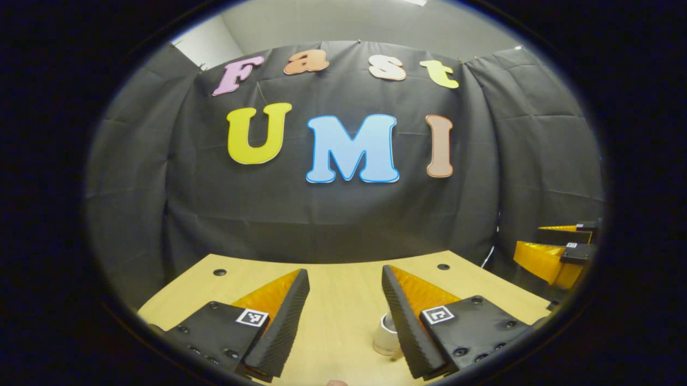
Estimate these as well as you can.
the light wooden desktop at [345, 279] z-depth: 577 mm
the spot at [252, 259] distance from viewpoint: 707 mm
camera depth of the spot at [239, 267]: 576 mm
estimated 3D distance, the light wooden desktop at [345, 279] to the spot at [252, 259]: 466 mm
